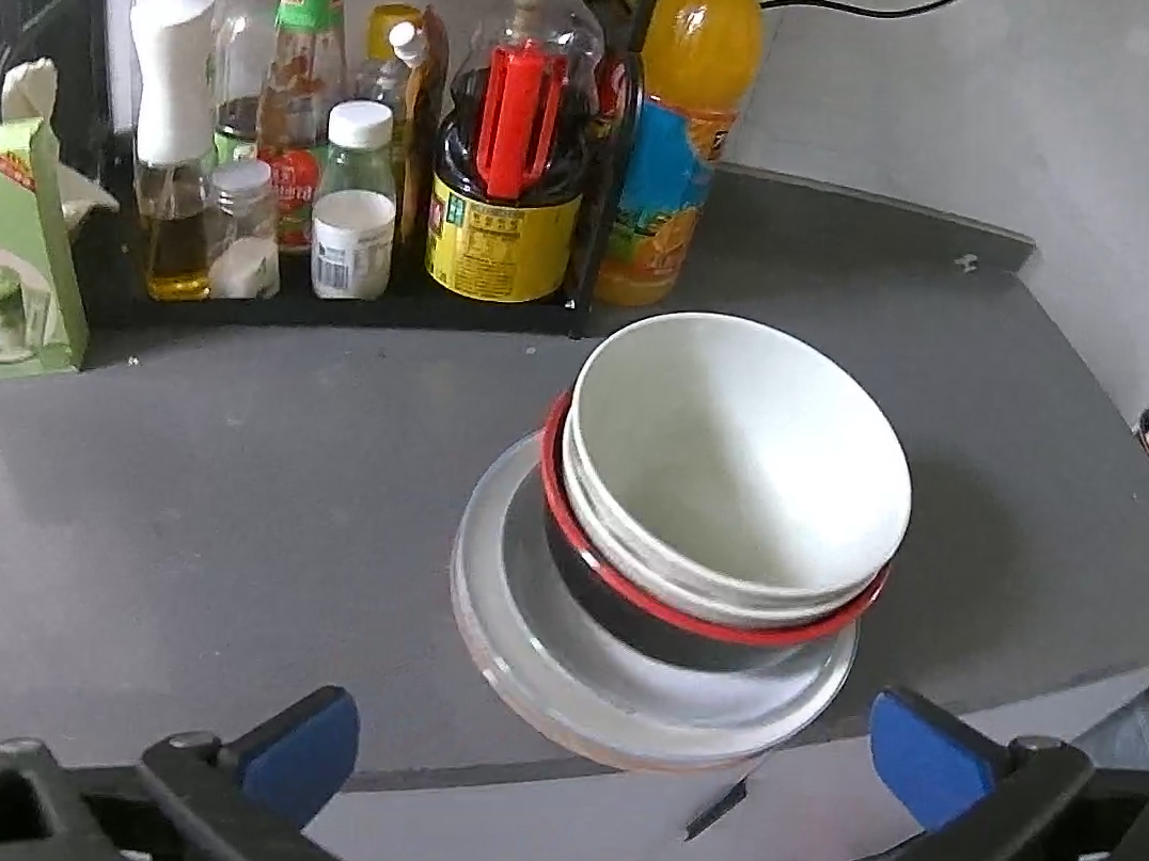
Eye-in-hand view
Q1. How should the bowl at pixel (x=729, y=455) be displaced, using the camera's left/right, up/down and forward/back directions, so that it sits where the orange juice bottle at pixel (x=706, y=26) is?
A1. left by 0.3 cm, up by 26.5 cm and forward by 2.1 cm

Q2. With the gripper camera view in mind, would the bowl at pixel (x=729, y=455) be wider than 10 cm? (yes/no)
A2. yes

